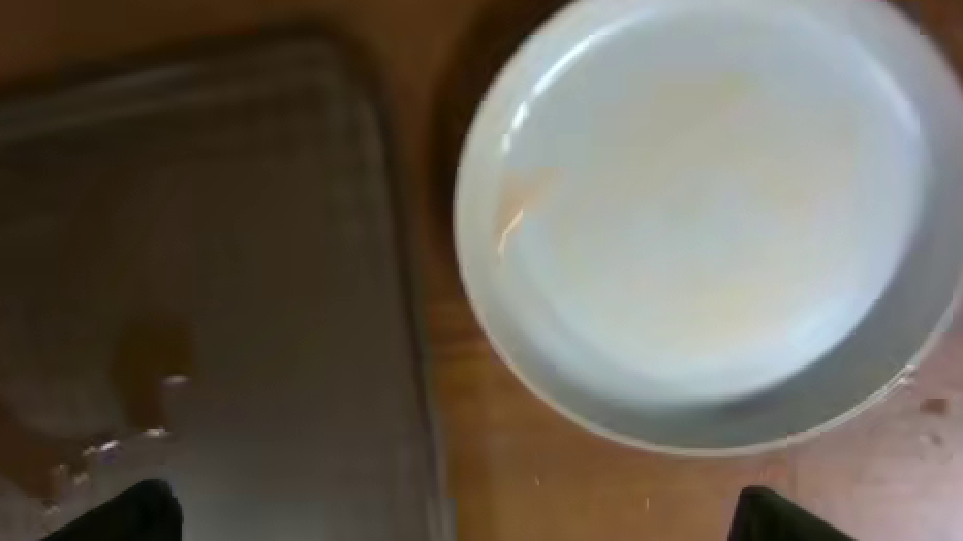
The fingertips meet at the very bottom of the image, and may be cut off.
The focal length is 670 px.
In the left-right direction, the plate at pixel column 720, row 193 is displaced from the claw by 0.107 metres to the right.
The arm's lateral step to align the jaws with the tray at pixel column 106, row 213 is 0.190 metres to the left.
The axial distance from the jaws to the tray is 0.271 metres.
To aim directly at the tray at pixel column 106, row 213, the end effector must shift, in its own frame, down.
